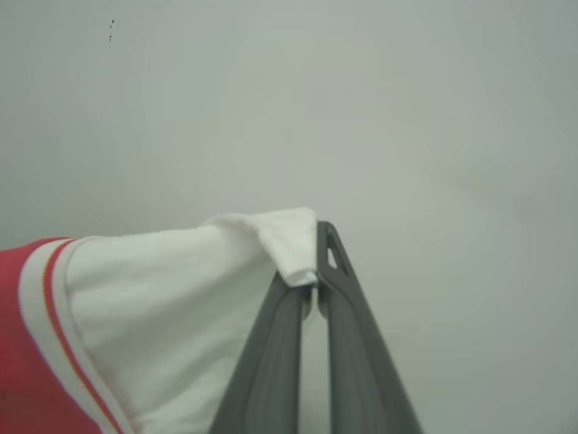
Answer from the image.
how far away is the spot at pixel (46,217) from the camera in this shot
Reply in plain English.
The distance between the lens and the spot at pixel (46,217) is 23.7 inches.
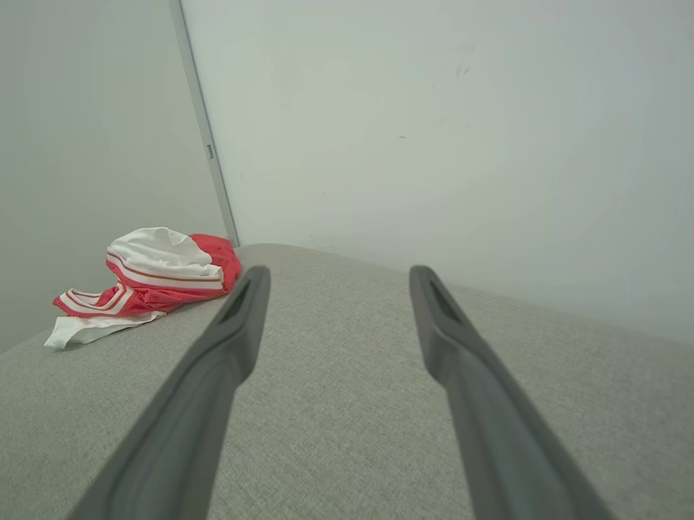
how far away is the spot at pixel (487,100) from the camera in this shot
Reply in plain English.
The distance between the lens and the spot at pixel (487,100) is 19.9 inches.
